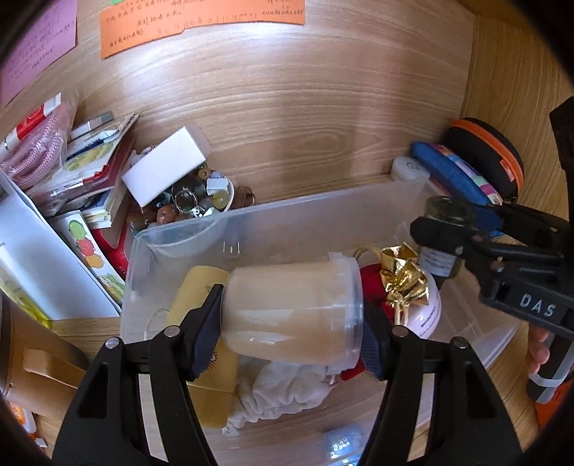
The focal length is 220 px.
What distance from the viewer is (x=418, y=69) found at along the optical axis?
0.20 meters

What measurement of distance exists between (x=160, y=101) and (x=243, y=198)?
0.15 metres

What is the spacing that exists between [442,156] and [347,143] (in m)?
0.15

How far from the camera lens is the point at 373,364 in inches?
2.73

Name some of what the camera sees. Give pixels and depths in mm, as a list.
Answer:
- dark green jar (437, 263): 119 mm
- cream-filled tub (292, 312): 91 mm
- gold bow (405, 283): 102 mm
- pink-lidded pot (428, 308): 107 mm
- white cloth (283, 390): 103 mm

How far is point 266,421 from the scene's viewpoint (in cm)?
11.1

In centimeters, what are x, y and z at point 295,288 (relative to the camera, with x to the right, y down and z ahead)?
(0.4, 2.5, 9.7)

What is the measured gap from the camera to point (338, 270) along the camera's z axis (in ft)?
0.32

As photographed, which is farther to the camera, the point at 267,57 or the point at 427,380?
the point at 267,57

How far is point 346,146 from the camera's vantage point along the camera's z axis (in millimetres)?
273

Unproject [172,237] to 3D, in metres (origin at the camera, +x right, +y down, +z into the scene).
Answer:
(-0.086, 0.004, 0.150)

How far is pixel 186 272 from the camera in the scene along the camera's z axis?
0.595ft

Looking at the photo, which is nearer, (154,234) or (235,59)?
(154,234)

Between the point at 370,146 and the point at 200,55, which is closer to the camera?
the point at 200,55

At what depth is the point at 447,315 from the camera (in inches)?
6.22

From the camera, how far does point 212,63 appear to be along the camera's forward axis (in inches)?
6.20

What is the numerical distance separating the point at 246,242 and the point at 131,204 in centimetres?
11.8

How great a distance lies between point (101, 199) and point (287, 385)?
181 mm
